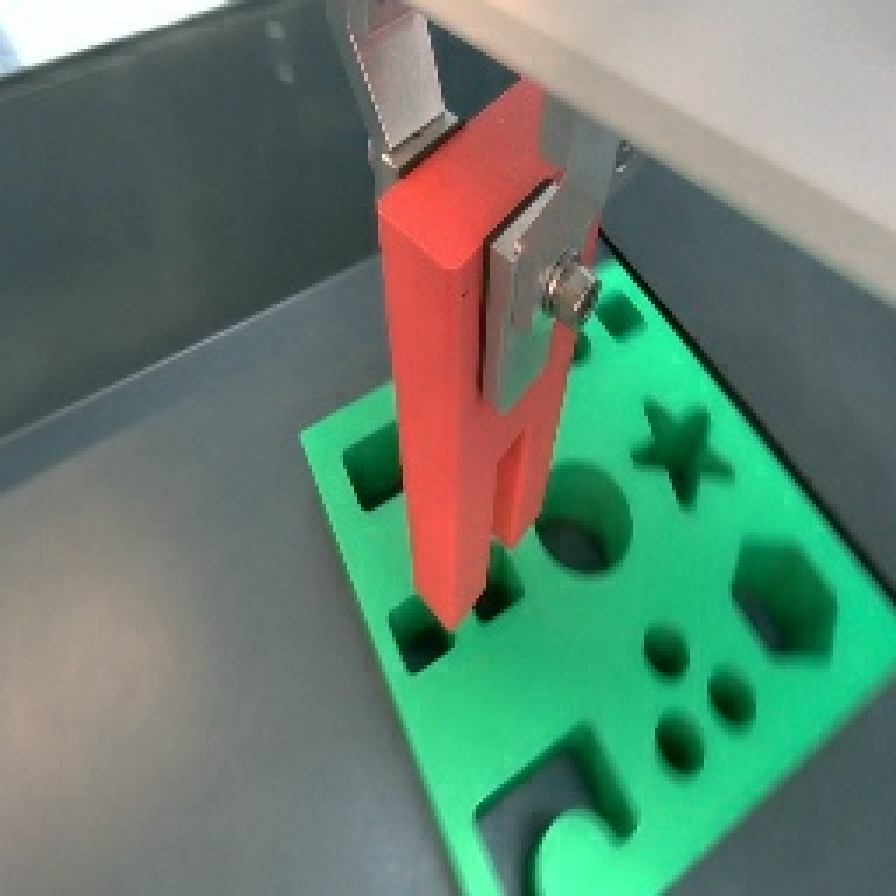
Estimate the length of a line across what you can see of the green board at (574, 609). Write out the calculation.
Real span ≈ 22.8 cm
Edge pixels: (397, 707), (795, 488)
Apparent span = √((795 - 397)² + (707 - 488)²) = 454 px
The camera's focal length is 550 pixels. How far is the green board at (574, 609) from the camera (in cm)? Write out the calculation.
Distance from the camera = focal length · real span / apparent span = 550 · 22.8 / 454 = 27.6 cm
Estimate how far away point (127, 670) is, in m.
0.30
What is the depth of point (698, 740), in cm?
24.2
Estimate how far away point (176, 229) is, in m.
0.36
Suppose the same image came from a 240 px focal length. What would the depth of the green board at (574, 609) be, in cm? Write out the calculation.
Distance from the camera = focal length · real span / apparent span = 240 · 22.8 / 454 = 12.1 cm
